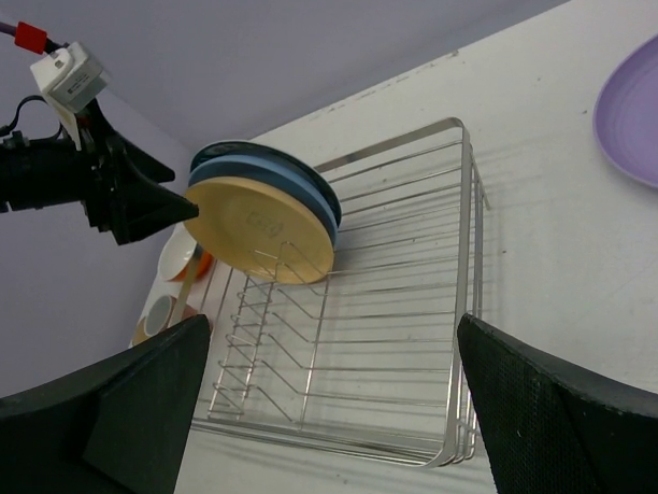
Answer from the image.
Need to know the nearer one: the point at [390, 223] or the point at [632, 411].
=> the point at [632, 411]
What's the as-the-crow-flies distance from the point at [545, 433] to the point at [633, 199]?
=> 37.3 centimetres
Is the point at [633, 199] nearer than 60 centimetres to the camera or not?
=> yes
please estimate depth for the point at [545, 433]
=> 8.3 centimetres
